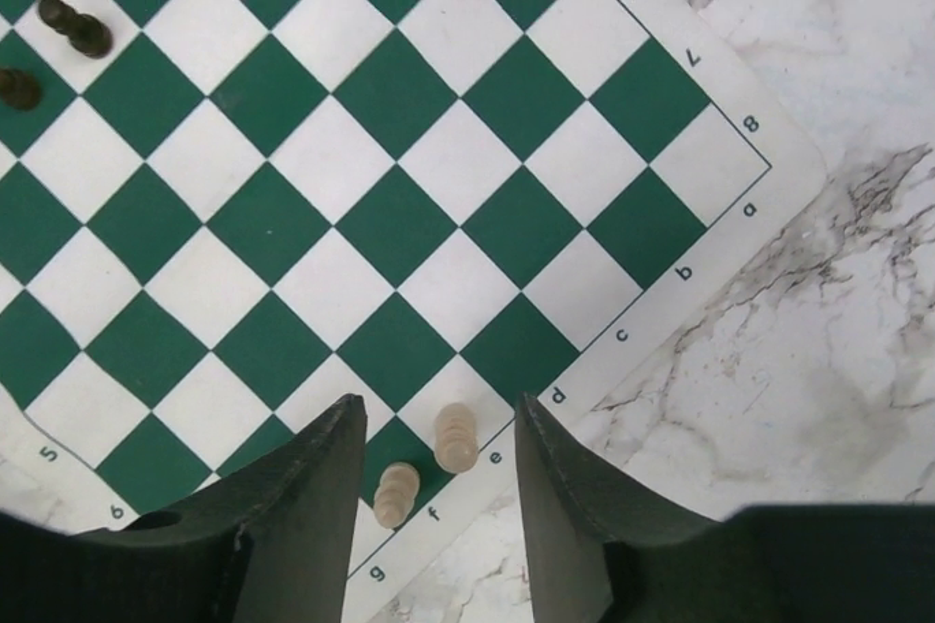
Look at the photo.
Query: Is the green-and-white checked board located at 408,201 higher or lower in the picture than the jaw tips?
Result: higher
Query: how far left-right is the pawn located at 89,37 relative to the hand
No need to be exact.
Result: left by 14 cm
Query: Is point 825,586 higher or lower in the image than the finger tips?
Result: lower
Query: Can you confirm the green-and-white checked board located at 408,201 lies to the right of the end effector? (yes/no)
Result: no
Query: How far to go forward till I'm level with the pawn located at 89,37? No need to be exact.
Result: approximately 16 cm
